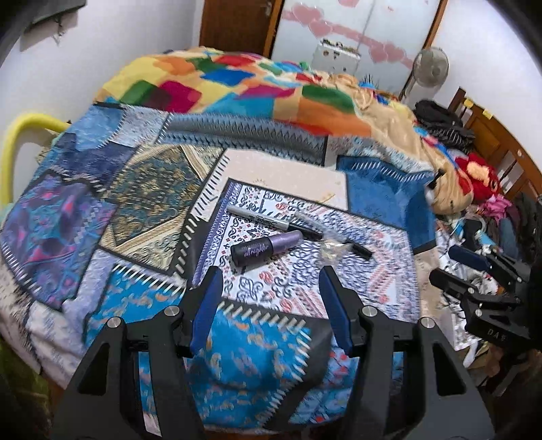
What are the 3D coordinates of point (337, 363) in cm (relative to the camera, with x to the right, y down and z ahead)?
(7.5, 16.5, 18.6)

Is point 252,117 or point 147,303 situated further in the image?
point 252,117

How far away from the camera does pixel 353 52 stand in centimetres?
119.4

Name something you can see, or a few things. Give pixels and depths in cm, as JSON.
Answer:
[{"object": "bright blanket", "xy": [237, 85], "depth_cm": 51.0}]

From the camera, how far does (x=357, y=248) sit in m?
0.273

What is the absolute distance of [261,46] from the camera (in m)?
1.860

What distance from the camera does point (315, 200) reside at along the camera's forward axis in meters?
0.319

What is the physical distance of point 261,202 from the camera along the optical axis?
29.8 centimetres

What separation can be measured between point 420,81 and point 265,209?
190.0 cm

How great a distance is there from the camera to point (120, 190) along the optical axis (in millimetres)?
270

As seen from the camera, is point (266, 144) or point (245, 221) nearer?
point (245, 221)

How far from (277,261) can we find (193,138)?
0.361 meters

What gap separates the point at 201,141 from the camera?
44.1cm

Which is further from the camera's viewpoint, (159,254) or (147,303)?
(159,254)

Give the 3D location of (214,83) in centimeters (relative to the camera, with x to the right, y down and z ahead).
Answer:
(-16.5, -39.2, 49.9)

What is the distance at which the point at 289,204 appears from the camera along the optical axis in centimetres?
30.5

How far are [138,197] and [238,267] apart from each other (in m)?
0.189

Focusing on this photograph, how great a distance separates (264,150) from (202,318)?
0.415 meters
